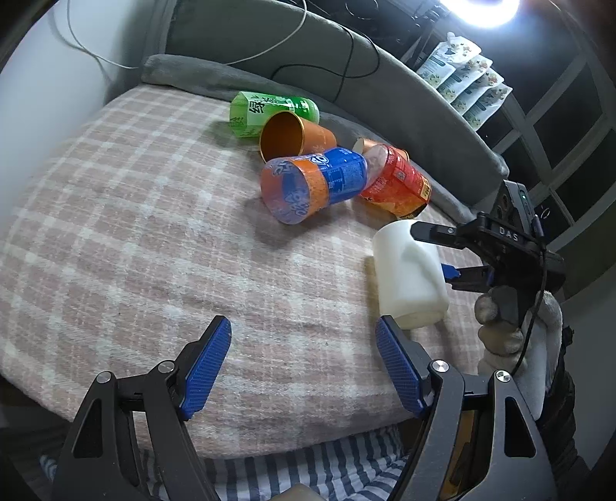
Is the red wrapped bottle near column 396, row 180 less than 120 millimetres from the camera? Return a boolean.
False
From this vantage point, how far off is the grey cushion near column 385, row 100? Roughly is fine.
Approximately 348 millimetres
Checking: how far is the orange metal cup near column 292, row 135 from my camera right now? Roughly is fine.
Approximately 267 millimetres
How far is it from the orange metal cup near column 292, row 135 over to the grey cushion near column 385, row 100? Roughly is fine.
Approximately 226 millimetres
Compared to point column 279, row 339, how much farther from the lens is the green bottle near column 269, row 112? Roughly is fine.
Approximately 78 millimetres
Depth of point column 499, row 295 from the viewer? Roughly is fine.
Approximately 166 millimetres
Is point column 227, row 222 less than 500 millimetres from the camera? Return a boolean.
True
Depth of point column 167, row 335 from the viewer? Roughly is fine.
Approximately 135 millimetres
